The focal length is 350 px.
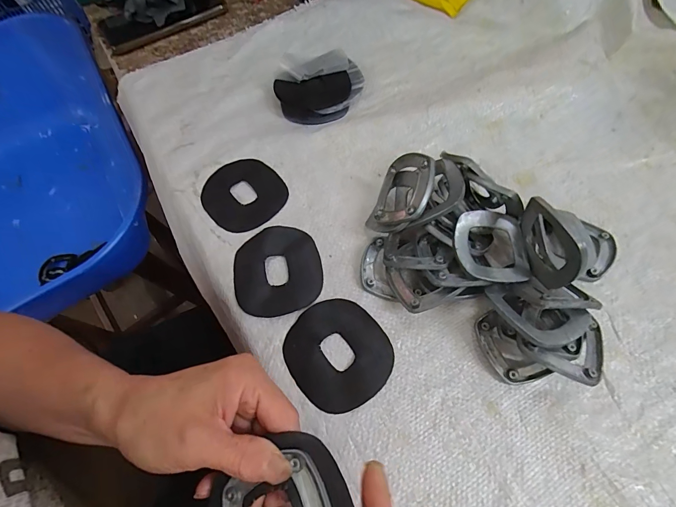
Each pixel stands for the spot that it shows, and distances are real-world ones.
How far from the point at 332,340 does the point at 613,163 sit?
321 mm

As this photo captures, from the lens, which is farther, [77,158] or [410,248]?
[77,158]

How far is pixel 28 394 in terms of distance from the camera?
0.21 metres

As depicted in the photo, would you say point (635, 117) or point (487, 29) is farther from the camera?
point (487, 29)

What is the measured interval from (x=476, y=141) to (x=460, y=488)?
309 mm

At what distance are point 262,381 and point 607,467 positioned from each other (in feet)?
0.77

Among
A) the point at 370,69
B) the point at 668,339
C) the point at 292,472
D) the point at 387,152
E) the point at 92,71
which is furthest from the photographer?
the point at 92,71

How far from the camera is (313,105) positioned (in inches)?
15.10

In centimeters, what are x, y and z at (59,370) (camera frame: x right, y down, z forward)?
(-17.1, 7.2, 21.6)

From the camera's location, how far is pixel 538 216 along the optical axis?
265mm

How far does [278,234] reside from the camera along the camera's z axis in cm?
32.3

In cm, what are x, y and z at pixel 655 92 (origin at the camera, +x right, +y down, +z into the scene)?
(33.9, -17.2, 37.6)

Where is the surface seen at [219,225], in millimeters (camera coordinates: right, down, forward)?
(-111, -27, 331)

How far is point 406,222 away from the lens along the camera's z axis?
0.907 feet

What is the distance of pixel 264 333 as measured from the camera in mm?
287

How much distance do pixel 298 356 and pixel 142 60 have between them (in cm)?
43.9

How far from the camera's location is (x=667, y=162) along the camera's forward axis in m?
0.34

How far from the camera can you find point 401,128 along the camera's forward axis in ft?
1.20

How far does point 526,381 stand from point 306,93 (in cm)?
34.7

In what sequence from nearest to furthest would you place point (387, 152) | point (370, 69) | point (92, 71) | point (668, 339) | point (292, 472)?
point (292, 472) < point (668, 339) < point (387, 152) < point (370, 69) < point (92, 71)

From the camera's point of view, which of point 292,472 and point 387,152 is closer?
point 292,472

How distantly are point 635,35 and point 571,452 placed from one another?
0.44 meters

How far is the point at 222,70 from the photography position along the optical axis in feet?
1.42
